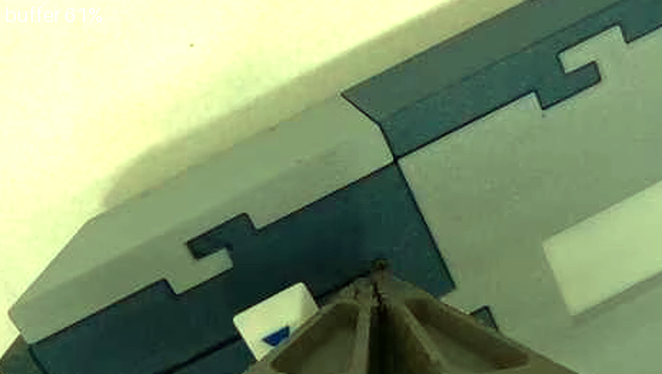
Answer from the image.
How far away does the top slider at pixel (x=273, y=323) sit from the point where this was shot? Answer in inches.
I'd estimate 5.7 inches.
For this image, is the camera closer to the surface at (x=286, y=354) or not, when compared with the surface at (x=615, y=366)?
Yes.
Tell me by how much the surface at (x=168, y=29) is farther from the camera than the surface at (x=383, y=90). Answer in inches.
That's about 1.8 inches.
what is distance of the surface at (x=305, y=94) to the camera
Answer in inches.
Looks like 8.9 inches.
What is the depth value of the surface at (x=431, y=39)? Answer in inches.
8.9 inches.
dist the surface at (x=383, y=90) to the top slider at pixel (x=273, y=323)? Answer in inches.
2.7 inches or so.
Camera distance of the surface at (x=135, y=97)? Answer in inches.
Approximately 8.6 inches.
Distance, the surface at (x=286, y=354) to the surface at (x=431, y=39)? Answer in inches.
They're about 6.3 inches apart.
